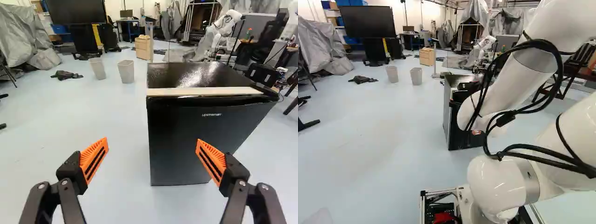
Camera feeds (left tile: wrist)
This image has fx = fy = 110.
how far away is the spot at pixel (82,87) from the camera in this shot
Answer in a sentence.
In this image, the depth of the spot at pixel (82,87) is roughly 2.15 m.

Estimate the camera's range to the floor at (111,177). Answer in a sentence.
The floor at (111,177) appears at a camera distance of 0.90 m.

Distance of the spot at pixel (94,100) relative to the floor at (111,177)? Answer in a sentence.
Going straight from the floor at (111,177) to the spot at pixel (94,100) covers 1.29 m.

